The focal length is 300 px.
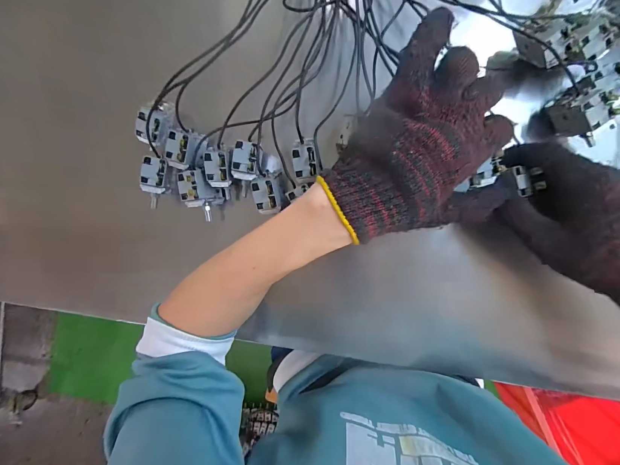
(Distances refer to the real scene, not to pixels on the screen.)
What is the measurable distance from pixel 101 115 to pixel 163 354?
0.883 metres

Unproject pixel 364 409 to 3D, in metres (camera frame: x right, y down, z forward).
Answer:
(0.054, 0.176, 0.299)

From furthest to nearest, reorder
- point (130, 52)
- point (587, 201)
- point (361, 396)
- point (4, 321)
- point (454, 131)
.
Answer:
point (4, 321), point (130, 52), point (361, 396), point (587, 201), point (454, 131)

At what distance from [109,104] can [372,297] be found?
0.921m

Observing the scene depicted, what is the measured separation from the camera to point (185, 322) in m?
0.273

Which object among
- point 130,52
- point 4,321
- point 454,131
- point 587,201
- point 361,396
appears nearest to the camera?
point 454,131

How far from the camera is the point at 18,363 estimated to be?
1.233 meters

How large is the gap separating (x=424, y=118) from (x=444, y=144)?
24 mm

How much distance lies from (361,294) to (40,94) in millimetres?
855

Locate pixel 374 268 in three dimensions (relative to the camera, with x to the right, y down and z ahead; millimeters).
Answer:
(115, 64, 536)

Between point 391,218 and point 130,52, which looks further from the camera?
point 130,52

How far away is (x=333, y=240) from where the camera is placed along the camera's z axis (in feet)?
0.804

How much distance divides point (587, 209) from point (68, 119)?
1056 millimetres

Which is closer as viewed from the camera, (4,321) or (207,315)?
(207,315)

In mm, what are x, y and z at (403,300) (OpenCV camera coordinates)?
(162, 118, 521)

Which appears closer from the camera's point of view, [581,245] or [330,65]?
[581,245]

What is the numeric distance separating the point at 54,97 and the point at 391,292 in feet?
3.021

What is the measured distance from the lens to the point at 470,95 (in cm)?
21.5

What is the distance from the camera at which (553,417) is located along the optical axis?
2.869 feet

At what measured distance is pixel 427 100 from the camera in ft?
0.681

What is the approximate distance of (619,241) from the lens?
22.3 centimetres

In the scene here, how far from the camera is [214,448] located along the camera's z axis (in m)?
0.240

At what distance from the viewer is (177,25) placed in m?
0.872
